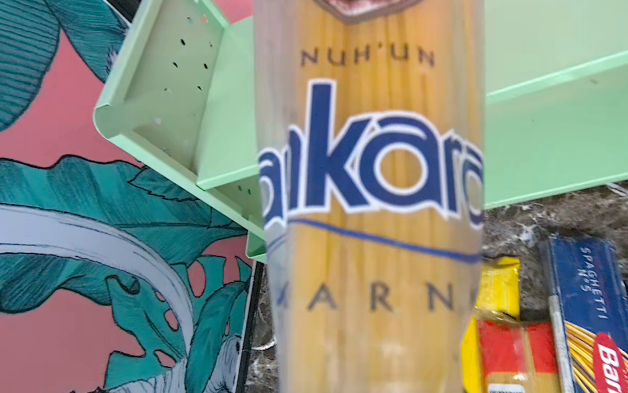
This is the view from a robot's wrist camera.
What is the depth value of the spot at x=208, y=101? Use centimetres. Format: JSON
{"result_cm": 36.9}
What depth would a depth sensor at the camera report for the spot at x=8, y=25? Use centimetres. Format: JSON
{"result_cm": 41.3}
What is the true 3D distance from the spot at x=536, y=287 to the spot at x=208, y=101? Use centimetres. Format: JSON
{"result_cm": 40.8}
